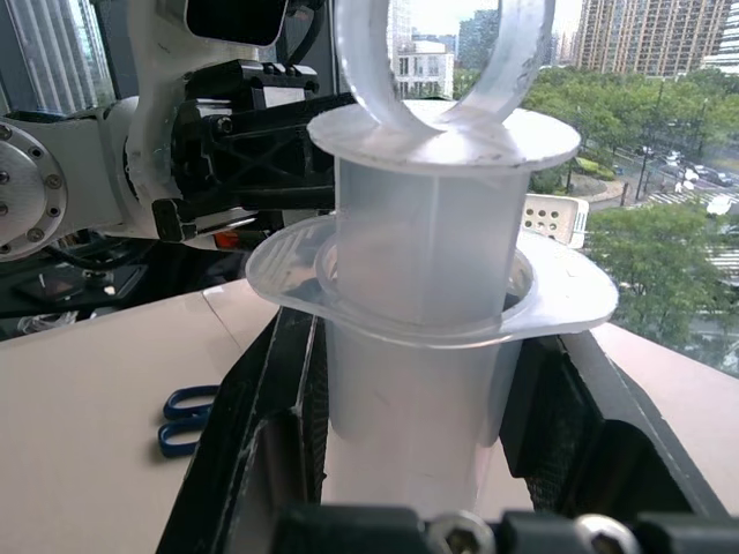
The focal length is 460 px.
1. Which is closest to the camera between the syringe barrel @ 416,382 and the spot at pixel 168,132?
the syringe barrel @ 416,382
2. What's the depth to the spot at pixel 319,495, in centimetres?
7.9 centimetres
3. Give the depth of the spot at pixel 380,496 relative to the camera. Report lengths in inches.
3.5 inches
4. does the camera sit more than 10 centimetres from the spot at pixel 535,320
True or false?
false
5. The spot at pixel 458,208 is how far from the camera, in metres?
0.060 metres
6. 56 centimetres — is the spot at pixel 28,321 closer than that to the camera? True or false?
false
